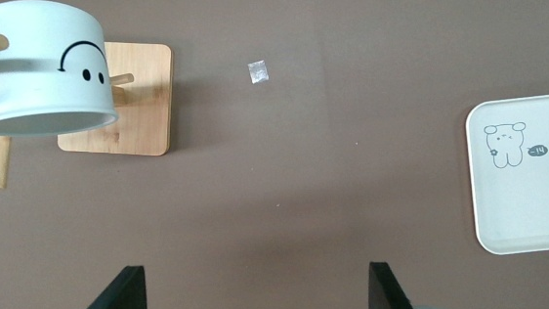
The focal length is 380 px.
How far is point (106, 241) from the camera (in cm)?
55.6
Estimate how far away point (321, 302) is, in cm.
55.1
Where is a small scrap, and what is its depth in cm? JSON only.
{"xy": [258, 72], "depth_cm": 54.5}
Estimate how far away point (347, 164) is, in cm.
54.6
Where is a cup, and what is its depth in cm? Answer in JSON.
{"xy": [41, 66], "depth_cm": 26.5}
